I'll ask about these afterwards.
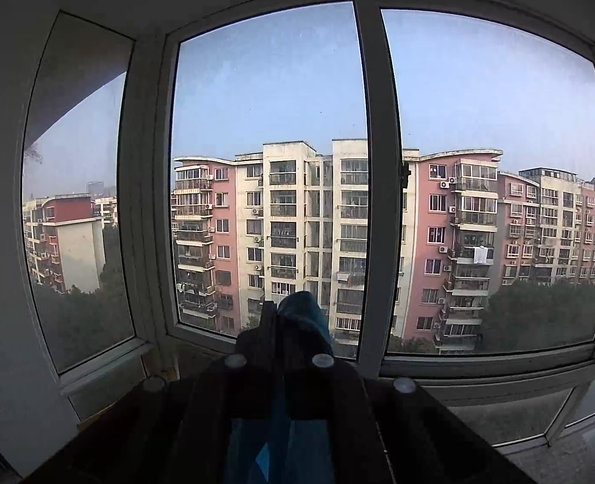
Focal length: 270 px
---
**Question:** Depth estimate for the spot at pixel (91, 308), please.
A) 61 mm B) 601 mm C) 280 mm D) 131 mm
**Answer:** B) 601 mm

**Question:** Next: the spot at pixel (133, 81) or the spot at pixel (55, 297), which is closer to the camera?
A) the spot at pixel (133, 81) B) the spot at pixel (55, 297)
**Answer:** B) the spot at pixel (55, 297)

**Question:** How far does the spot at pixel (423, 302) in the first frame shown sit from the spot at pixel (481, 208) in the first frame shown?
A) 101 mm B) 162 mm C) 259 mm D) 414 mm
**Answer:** C) 259 mm

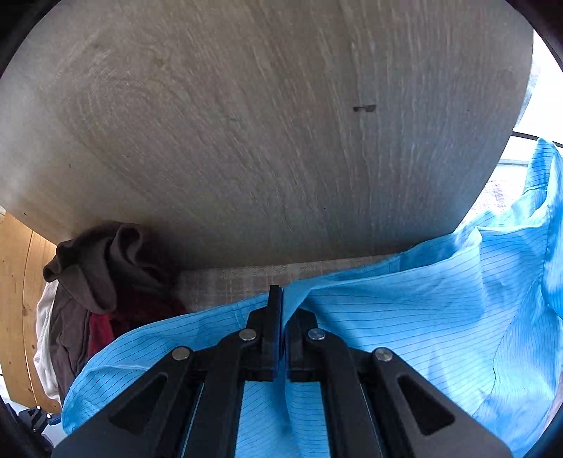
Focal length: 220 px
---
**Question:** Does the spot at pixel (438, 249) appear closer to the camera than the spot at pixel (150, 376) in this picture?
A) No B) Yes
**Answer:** A) No

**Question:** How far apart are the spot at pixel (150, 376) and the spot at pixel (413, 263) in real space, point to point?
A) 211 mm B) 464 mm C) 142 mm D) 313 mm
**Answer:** A) 211 mm

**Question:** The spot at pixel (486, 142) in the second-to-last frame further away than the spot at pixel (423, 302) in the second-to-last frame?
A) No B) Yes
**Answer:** A) No

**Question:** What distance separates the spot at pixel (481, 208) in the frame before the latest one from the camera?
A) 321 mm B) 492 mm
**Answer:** B) 492 mm

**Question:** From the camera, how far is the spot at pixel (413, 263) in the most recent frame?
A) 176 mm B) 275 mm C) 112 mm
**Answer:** A) 176 mm

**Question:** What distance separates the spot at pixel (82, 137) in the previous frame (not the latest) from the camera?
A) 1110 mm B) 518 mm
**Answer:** B) 518 mm

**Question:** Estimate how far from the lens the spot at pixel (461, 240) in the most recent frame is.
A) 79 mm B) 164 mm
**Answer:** B) 164 mm

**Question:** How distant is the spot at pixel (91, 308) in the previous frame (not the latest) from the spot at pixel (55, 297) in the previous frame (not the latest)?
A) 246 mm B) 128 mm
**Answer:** B) 128 mm

